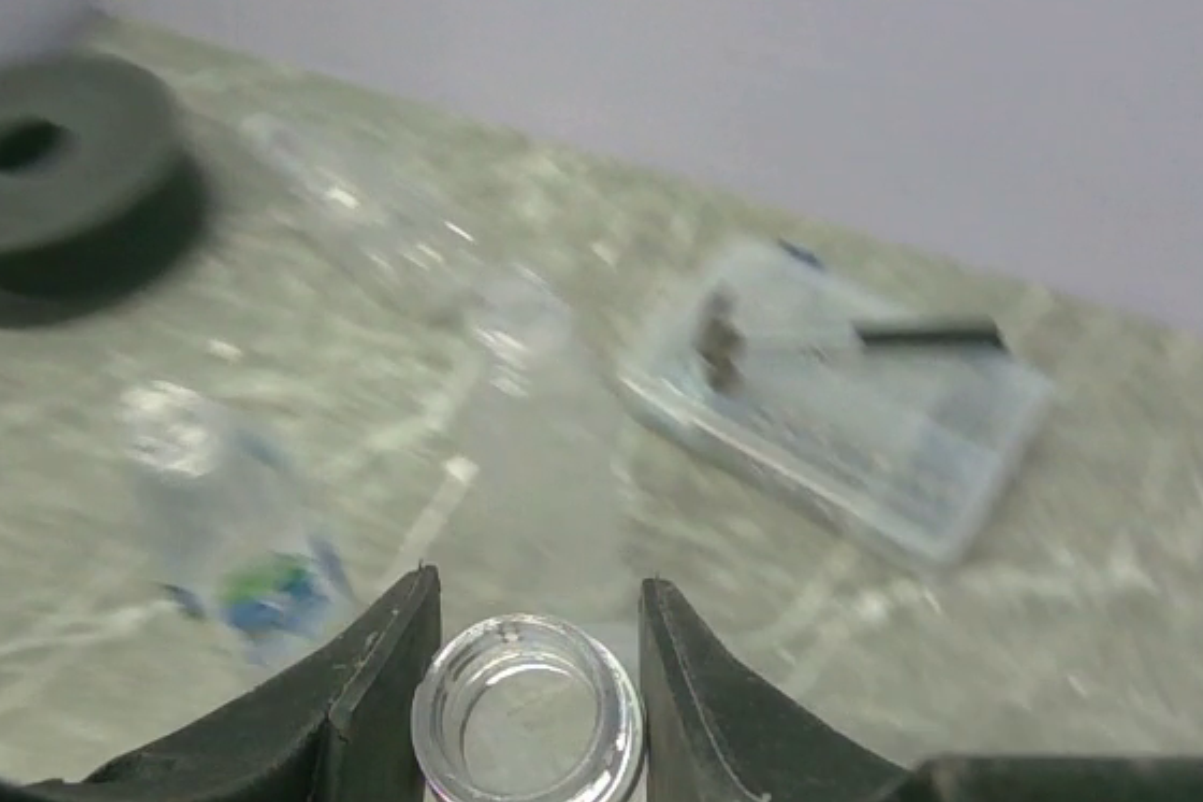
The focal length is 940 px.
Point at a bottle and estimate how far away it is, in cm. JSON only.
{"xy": [239, 547], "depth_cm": 33.4}
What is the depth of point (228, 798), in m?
0.062
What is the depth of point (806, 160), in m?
0.618
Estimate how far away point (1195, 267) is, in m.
0.557
